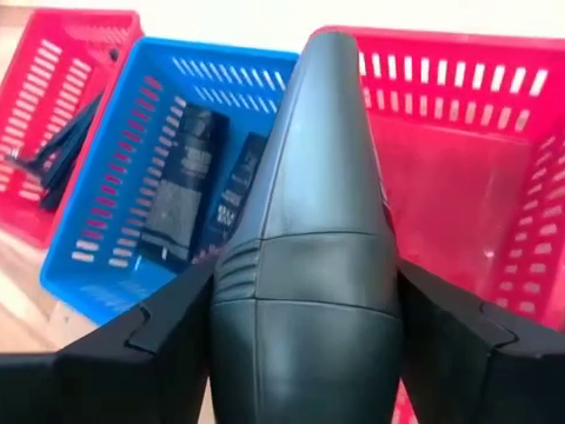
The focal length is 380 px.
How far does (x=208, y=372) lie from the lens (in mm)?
86

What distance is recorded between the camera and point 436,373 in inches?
2.96

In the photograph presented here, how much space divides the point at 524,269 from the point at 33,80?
0.33 metres

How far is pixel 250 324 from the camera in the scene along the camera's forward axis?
0.07 m

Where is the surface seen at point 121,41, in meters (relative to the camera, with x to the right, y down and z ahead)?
(-0.112, -0.119, 0.261)

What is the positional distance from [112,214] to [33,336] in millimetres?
134

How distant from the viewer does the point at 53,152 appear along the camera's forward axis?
0.29 meters

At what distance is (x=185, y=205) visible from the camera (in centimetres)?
23.1

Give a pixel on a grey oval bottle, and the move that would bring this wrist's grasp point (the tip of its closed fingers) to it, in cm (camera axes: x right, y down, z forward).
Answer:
[306,237], offset (-0.2, -1.3, -3.4)

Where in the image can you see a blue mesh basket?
(147, 141)

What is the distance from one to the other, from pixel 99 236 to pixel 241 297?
0.18 metres

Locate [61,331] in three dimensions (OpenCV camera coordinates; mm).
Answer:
(-160, 87, 270)

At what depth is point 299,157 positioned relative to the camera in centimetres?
8.2

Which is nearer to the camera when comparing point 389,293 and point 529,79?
point 389,293

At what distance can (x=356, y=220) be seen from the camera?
0.08 meters

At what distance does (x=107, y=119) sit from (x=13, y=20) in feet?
1.00

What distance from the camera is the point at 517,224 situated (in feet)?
0.55

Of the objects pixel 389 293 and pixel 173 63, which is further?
pixel 173 63

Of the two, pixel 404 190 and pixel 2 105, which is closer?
pixel 404 190
